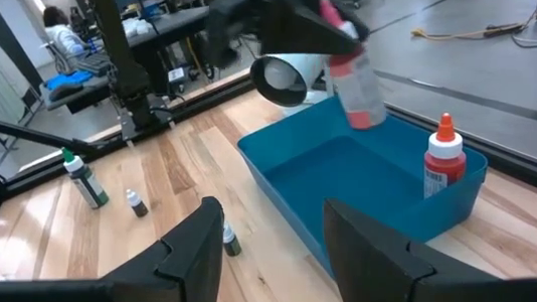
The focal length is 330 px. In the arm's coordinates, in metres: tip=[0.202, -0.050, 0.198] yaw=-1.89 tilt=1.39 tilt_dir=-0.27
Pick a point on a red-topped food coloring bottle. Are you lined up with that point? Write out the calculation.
Red-topped food coloring bottle: pixel (355, 86)
Going straight down, the gripper lands: below the image
Gap right in the image ≈ 0.080 m
Gap up in the image ≈ 0.195 m
Image right, in the arm's axes = (cos(yaw), sin(yaw)) = (cos(-1.89), sin(-1.89)) = (-0.314, -0.949)
Image up, in the arm's axes = (-sin(yaw), cos(yaw)) = (0.949, -0.314)
Move = gap right * image right + gap up * image up = 0.080 * (-0.314, -0.949) + 0.195 * (0.949, -0.314) = (0.160, -0.137) m
Target = tip + move = (0.202, -0.050) + (0.160, -0.137) = (0.362, -0.187) m
Length of the move = sqrt(0.160^2 + (-0.137)^2) = 0.211 m
Lined up (within 0.02 m)? 0.211 >= 0.02, so no
